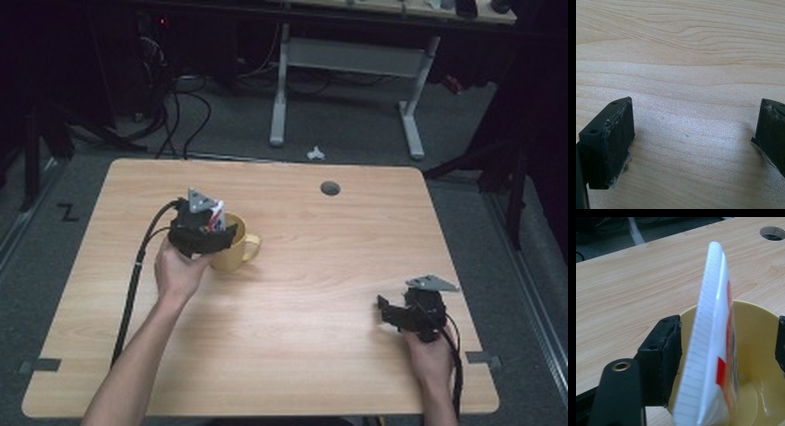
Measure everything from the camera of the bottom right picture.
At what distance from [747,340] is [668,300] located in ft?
0.477

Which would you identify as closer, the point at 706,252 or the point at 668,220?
the point at 706,252

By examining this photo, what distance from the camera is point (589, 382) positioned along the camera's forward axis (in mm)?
219

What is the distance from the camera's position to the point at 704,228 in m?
0.374

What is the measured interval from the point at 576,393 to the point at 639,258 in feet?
0.701

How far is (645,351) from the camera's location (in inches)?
2.83

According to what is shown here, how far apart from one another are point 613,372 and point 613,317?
0.211 m

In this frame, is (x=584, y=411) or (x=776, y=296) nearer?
(x=584, y=411)

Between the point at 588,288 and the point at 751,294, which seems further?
the point at 588,288

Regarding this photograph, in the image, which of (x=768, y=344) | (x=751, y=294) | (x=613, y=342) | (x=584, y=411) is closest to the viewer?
(x=584, y=411)

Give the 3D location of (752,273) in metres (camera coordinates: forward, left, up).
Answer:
(0.289, -0.110, 0.074)

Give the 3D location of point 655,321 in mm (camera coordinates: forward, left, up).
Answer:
(256, 30, 1)

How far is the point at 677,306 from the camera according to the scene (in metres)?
0.266

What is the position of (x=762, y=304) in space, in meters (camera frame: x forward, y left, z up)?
(0.253, -0.110, 0.023)

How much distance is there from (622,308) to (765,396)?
0.202 m

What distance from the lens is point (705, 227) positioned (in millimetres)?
375

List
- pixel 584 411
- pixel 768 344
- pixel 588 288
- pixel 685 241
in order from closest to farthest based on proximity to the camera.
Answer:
pixel 584 411, pixel 768 344, pixel 588 288, pixel 685 241

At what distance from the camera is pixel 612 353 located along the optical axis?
0.236 meters

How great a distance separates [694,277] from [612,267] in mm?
131

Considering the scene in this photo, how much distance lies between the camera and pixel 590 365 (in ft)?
0.753

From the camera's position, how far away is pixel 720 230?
36.6 cm

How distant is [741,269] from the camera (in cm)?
29.6

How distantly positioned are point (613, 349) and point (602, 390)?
0.188 m
